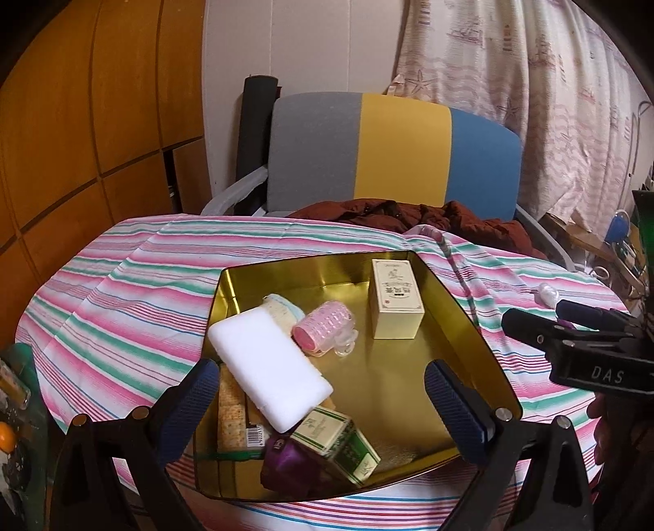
Input: Less than 8 centimetres from the camera: is that where the cracker pack at <233, 417> is? Write 1 for yes and 0 for no.
Output: 0
Input: Tell me the distance from the viewpoint to the surface at <163, 181>.
Output: 91.5 centimetres
Input: The gold tin at <470, 327> and the surface at <512, 256>: which one is nearer to the camera?
Output: the gold tin at <470, 327>
Input: Say the depth of the surface at <480, 348>.
Output: 21.9 centimetres
Input: If you stretched a string from the gold tin at <470, 327> straight to the surface at <497, 204>, how long would it be?
Output: 94.2 centimetres
Input: Tell me the distance from the viewpoint to the surface at <165, 147>.
Output: 85.8 centimetres
Input: Does the camera see the surface at <497, 204> from a shorter distance than the surface at <372, 360>? Write 1 for yes and 0 for no.
Output: 0
Input: Say whether the surface at <358, 118> is located less than 190 centimetres from the camera that shot this. Write 1 for yes and 0 for no.
Output: 1
